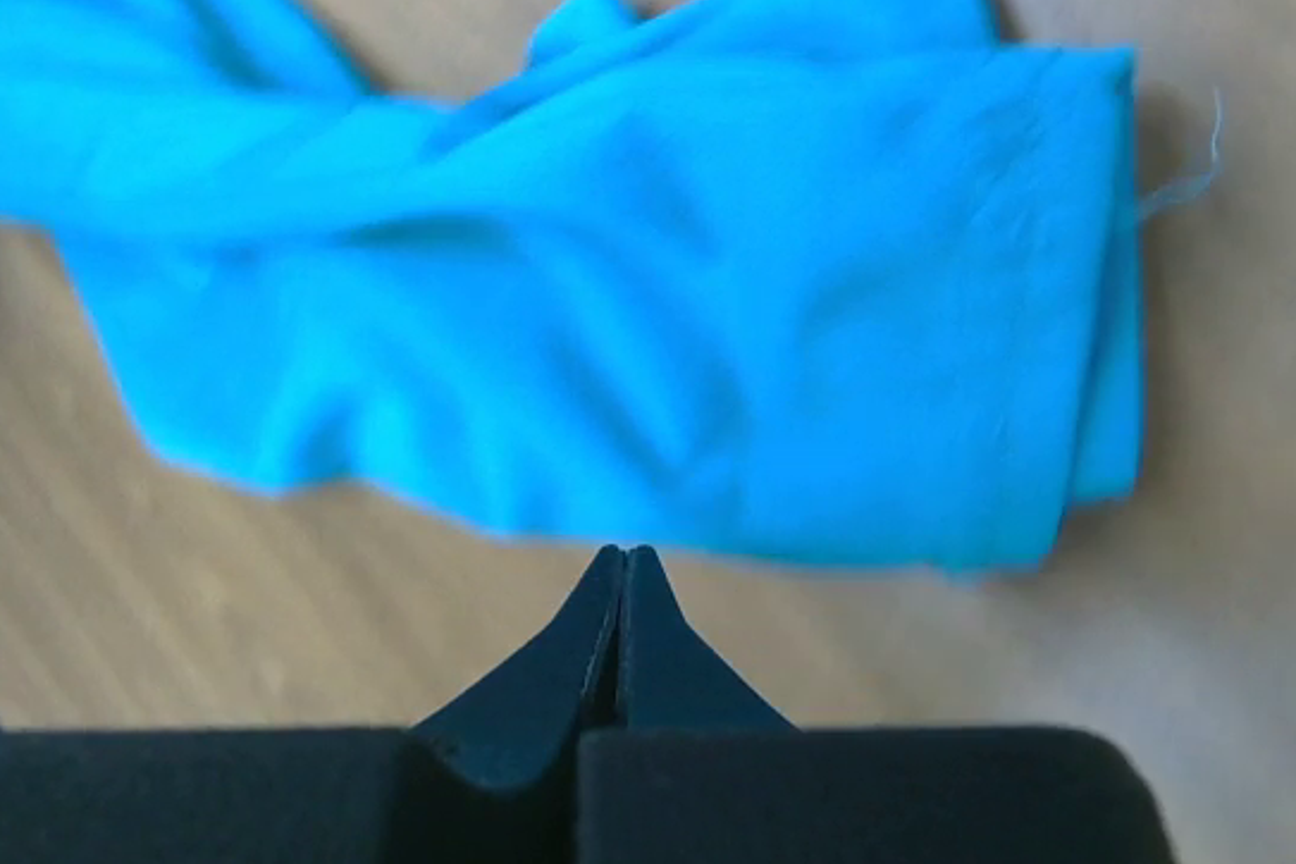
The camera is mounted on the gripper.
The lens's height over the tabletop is 17.0 cm.
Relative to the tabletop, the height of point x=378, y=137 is 1.6 cm.
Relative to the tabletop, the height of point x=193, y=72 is 1.5 cm.
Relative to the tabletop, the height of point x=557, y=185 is 1.8 cm.
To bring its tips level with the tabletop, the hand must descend 5.2 cm.
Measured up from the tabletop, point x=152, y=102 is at 2.4 cm.
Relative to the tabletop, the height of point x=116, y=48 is 2.0 cm.
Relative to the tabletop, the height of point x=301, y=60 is 0.0 cm.
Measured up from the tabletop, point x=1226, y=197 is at 0.0 cm.
